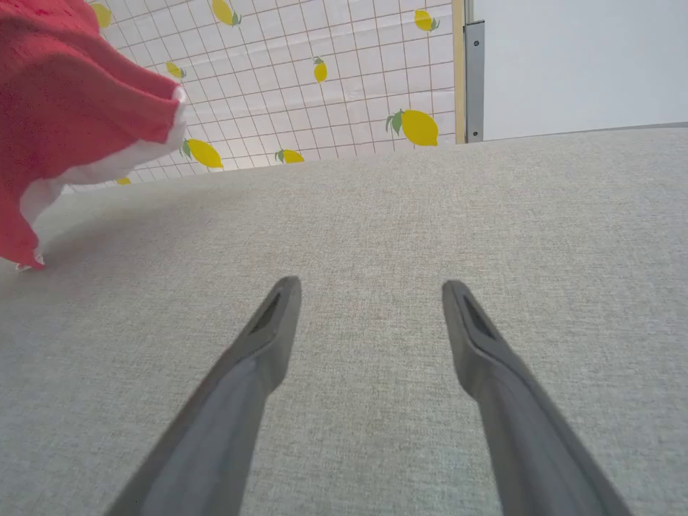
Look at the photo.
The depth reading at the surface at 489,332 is 8.6 centimeters.
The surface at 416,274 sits 20.3 centimeters from the camera.
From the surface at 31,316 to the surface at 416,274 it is 27.0 centimeters.
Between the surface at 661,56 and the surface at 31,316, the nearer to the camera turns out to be the surface at 31,316.
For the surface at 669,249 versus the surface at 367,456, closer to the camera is the surface at 367,456.
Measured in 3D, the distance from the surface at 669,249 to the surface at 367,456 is 19.6 centimeters.
